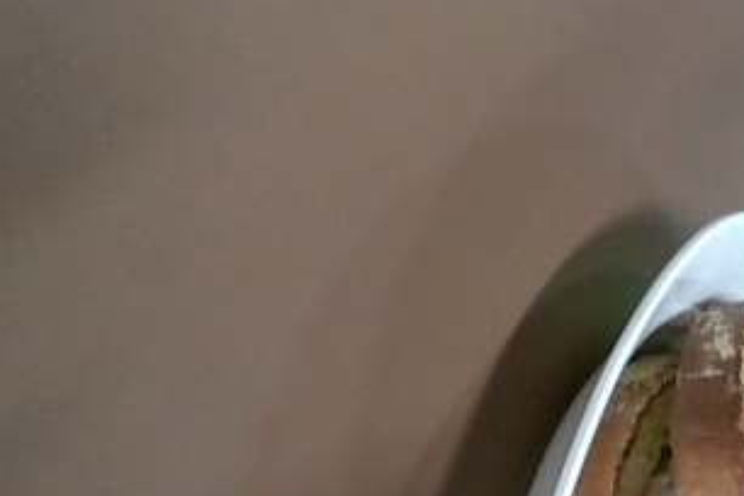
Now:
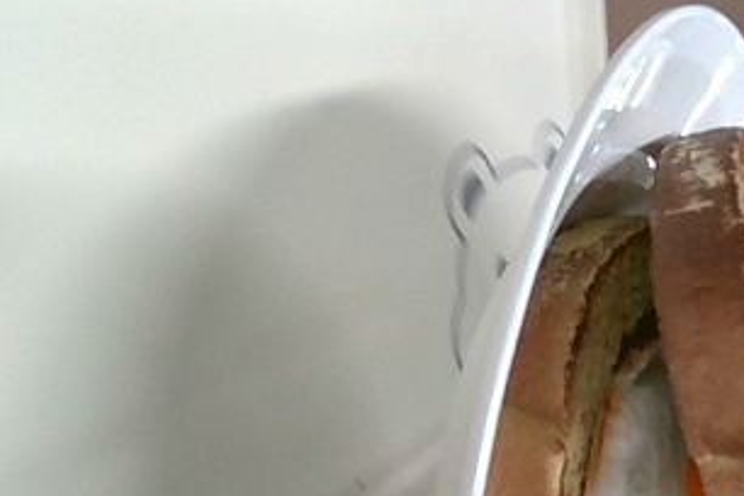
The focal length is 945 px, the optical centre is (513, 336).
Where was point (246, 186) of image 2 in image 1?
out of view
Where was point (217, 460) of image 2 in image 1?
out of view
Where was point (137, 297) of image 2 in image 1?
out of view
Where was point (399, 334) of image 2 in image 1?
out of view
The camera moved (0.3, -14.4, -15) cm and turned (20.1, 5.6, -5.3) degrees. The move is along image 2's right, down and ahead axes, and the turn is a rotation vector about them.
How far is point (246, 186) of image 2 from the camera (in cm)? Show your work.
Same point in image 1: out of view, so can't triangulate
Estimated depth ≈ 24.8 cm
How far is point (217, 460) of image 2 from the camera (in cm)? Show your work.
Same point in image 1: out of view, so can't triangulate
Estimated depth ≈ 24.5 cm
